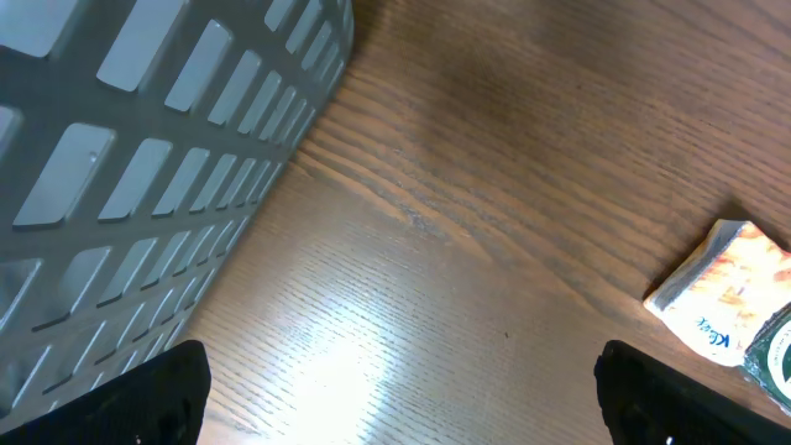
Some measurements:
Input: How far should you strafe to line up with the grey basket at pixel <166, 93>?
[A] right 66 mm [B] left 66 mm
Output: [B]
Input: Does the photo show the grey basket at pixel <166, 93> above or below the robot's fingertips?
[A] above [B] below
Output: [A]
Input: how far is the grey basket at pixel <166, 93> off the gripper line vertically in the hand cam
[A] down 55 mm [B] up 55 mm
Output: [B]
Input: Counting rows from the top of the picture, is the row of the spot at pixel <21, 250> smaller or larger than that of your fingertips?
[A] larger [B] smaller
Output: [B]
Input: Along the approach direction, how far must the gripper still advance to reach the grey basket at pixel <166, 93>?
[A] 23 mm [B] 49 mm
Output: [B]
